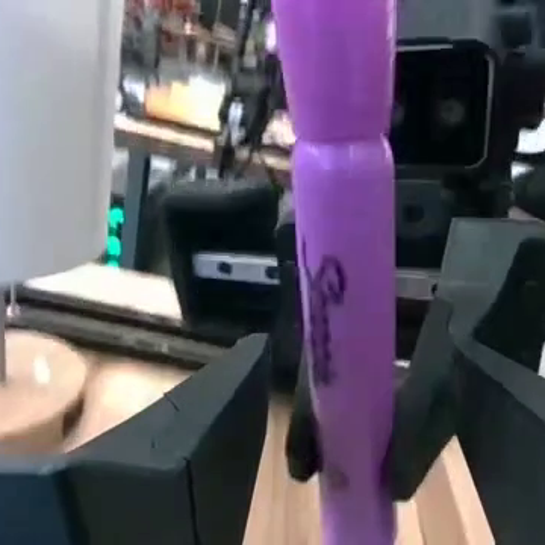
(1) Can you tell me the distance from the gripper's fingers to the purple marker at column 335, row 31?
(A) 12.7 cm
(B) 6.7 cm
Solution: B
